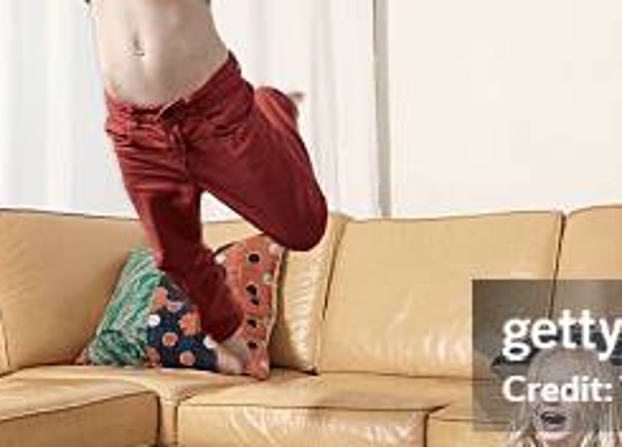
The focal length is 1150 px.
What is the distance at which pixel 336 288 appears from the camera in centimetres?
320

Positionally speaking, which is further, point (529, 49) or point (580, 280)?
point (529, 49)

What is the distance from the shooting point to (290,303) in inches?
127

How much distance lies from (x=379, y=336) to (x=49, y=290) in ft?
3.04

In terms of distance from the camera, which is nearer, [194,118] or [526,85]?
[194,118]

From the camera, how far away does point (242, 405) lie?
2.58 metres

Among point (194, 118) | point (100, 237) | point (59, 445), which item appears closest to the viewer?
point (194, 118)

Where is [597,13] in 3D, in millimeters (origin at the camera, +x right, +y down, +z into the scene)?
(831, -607, 3280)

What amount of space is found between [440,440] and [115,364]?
113 centimetres

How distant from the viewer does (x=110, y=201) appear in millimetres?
4097

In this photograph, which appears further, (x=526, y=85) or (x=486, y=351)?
(x=526, y=85)

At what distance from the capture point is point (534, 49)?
11.1 feet

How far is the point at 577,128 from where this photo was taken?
3.31 meters

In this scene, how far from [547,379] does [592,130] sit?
139cm

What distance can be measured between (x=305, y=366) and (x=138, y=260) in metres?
0.58

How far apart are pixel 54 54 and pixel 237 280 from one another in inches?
50.1

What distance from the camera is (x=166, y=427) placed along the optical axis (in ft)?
8.89

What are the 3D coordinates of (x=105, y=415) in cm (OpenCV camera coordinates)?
(-46, 42, 258)

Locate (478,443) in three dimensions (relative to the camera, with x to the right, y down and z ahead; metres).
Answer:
(0.32, 0.42, 2.23)

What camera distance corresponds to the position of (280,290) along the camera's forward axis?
3.25m

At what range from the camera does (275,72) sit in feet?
12.5

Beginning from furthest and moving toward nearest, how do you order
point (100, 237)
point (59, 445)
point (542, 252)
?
point (100, 237), point (542, 252), point (59, 445)

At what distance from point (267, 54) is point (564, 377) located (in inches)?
81.3
